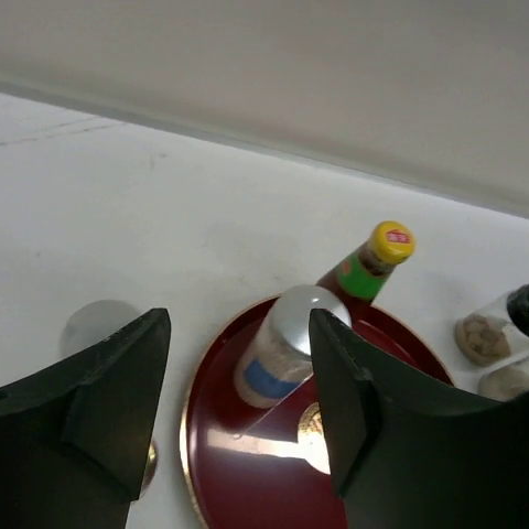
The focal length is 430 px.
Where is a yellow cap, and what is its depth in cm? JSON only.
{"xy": [390, 241], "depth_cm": 31.5}
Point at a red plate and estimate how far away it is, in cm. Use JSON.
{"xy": [251, 479], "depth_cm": 38.6}
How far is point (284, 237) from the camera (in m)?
0.540
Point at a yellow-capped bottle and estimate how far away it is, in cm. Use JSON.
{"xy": [356, 280], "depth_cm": 34.6}
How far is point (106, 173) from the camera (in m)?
0.521
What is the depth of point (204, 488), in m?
0.371
